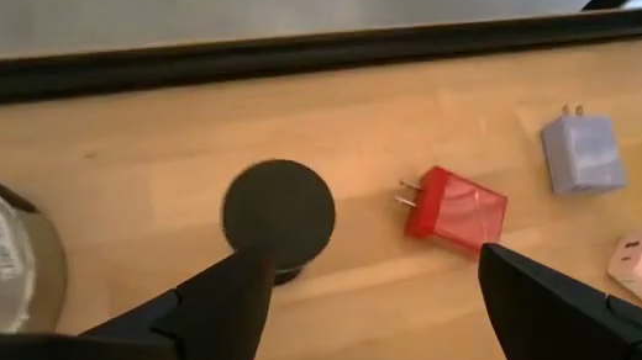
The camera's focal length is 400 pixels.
(1) Now find how far the red plug block located at (458, 207) is from the black-capped hourglass located at (279, 210). In cm, please. Tell me briefly.
Solution: Roughly 13.8 cm in a straight line.
(2) is the red plug block located at (458, 207) closer than 54 cm to the camera
Reply YES or NO.
Solution: YES
(3) More than 8 cm between the camera and the black-capped hourglass located at (279, 210)? Reply YES or NO.
Solution: YES
(4) Does the gap between the lens and the spot at (458, 73) exceed 60 cm? Reply YES or NO.
Solution: NO
